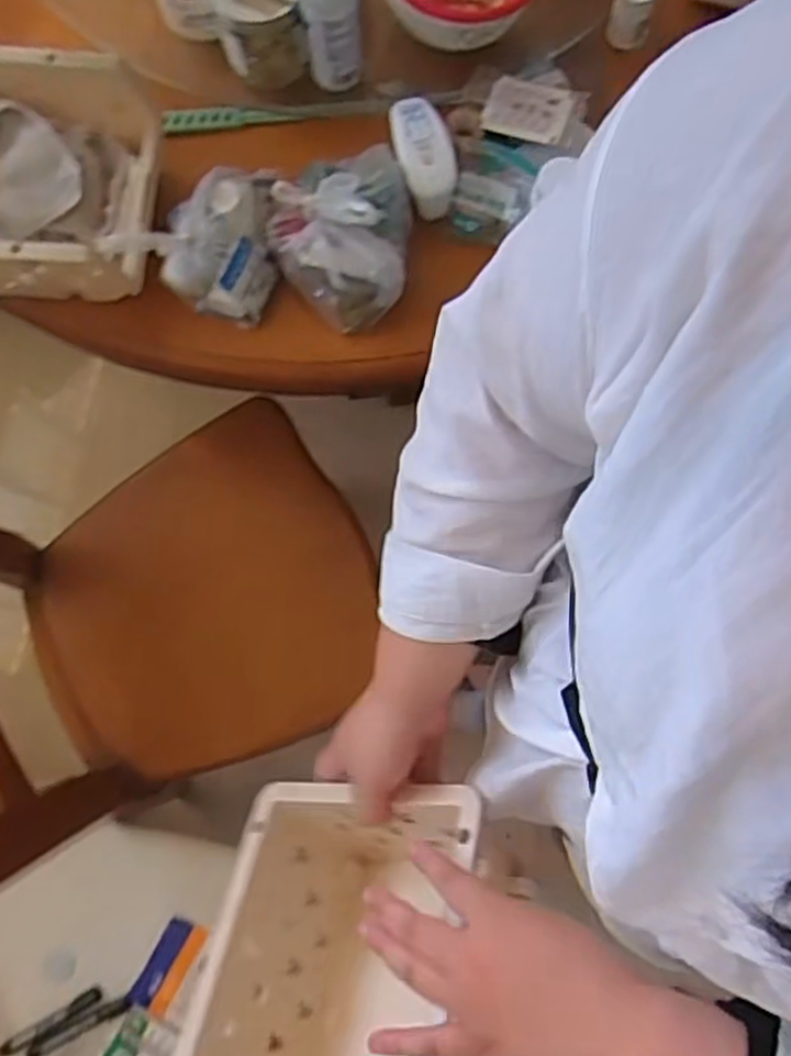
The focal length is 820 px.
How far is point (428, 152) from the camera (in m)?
0.74
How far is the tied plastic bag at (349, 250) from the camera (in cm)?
73.8
